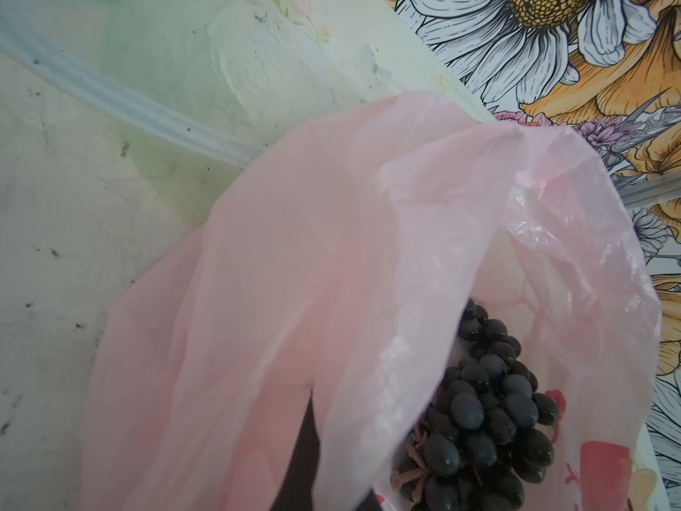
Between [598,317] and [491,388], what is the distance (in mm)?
110

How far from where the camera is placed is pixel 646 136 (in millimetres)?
568

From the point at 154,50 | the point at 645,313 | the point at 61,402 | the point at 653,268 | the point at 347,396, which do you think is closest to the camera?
the point at 347,396

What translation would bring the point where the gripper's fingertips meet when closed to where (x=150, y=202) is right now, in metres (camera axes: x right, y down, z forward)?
(-0.085, -0.071, 0.036)

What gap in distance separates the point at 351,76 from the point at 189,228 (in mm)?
208

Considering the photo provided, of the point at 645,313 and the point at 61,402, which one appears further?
the point at 645,313

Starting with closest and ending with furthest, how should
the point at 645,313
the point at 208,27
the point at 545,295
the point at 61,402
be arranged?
the point at 61,402 → the point at 208,27 → the point at 645,313 → the point at 545,295

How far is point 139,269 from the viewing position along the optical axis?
0.122 m

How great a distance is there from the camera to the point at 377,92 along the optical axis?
286 millimetres

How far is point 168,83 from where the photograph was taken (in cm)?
15.1

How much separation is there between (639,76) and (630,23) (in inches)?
4.21

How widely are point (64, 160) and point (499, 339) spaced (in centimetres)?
29.4

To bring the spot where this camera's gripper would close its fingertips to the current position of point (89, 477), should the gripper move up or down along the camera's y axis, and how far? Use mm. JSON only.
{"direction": "down", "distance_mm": 25}

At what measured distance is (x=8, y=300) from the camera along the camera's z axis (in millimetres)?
96

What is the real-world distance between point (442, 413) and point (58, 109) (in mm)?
249

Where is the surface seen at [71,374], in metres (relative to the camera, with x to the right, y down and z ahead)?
(-0.098, 0.041, 0.101)

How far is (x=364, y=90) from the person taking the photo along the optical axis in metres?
0.272

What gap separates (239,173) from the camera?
165 millimetres

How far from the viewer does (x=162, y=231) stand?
0.132 metres

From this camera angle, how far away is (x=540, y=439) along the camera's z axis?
17.6 centimetres

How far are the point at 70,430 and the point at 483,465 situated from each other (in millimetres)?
192

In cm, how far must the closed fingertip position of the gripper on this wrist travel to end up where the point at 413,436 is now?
11.5

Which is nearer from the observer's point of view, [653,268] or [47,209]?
[47,209]

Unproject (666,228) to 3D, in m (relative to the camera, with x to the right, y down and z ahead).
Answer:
(0.717, -0.057, 0.668)

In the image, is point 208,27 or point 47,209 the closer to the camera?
point 47,209

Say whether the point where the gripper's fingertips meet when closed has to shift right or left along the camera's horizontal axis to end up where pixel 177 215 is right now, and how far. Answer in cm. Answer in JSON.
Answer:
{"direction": "left", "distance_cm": 7.5}

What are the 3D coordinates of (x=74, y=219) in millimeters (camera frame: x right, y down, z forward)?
(-109, -14, 112)
